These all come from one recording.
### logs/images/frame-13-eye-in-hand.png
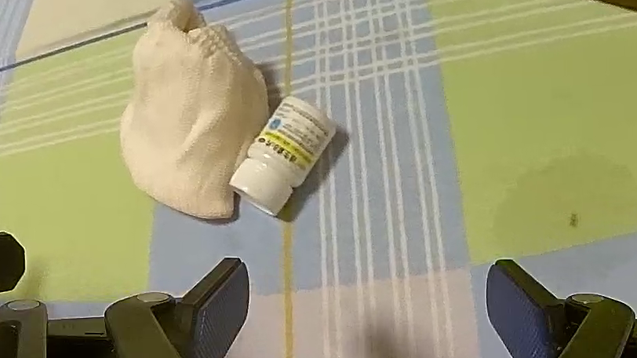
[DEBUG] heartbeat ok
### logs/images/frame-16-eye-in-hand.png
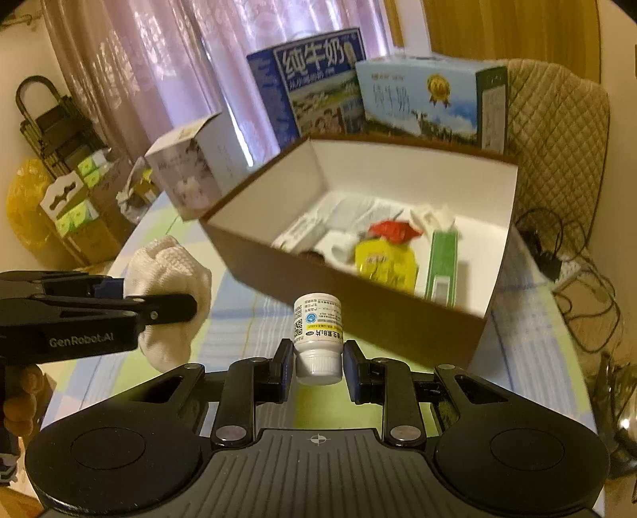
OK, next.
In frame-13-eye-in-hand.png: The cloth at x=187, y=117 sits 24.7 cm from the camera.
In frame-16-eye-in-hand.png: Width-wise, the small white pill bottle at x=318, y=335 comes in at 2.4 cm.
